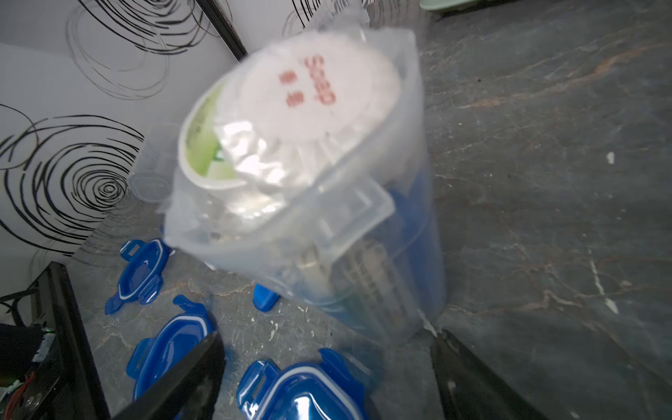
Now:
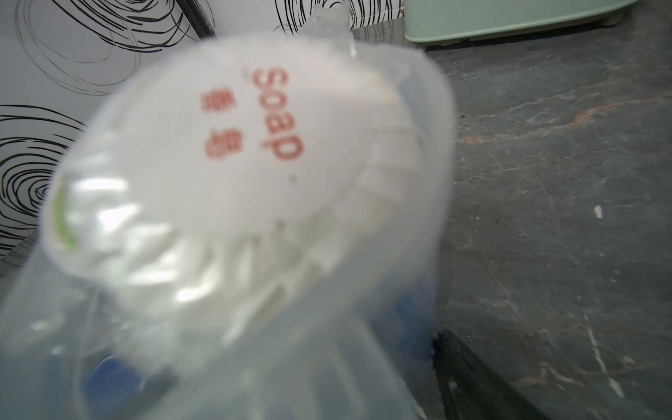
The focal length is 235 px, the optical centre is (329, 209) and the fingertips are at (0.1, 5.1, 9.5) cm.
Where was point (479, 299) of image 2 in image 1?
[490, 244]
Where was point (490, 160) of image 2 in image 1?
[505, 120]
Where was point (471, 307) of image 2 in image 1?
[483, 251]
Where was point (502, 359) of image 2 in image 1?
[509, 291]
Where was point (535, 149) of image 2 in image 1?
[551, 105]
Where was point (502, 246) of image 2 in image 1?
[513, 198]
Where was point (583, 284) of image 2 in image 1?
[590, 223]
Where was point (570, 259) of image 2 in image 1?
[578, 203]
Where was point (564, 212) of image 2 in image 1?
[576, 161]
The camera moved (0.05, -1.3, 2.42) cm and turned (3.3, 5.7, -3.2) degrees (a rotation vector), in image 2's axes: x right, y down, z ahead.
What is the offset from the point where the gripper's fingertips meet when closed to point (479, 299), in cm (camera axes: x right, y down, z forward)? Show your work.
Match in image 1: (490, 244)
Lens distortion: small, but non-square pixels can throw off triangulation
Depth by eye: about 13.5 cm
Right of the camera: about 8.7 cm
Down from the camera: about 4.9 cm
From the fingertips = (right, down, depth) - fingertips = (8.7, 4.9, 13.5) - (0.1, 5.1, 9.5) = (8.6, -0.2, 4.0) cm
Between the fingers? no
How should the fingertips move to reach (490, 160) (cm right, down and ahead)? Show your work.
Match in image 1: (505, 120)
Lens distortion: small
Without the rotation = (505, 120) rotated by (-3.3, -5.7, 3.2) degrees = (472, 149)
Shift in x = 472 - 490 = -18 px
Pixels from centre = 472 - 329 = 143 px
Depth = (focal length * move right - pixels from centre * move ahead) / shift = (235 * 0.05 - 143 * 2.42) / (-18) = (11.75 - 346.06) / (-18) = -334.31 / (-18) = 18.6 cm
Right of the camera: about 12.8 cm
Down from the camera: about -3.6 cm
From the fingertips = (right, down, depth) - fingertips = (12.8, -3.6, 18.6) - (0.1, 5.1, 9.5) = (12.7, -8.7, 9.1) cm
Between the fingers? no
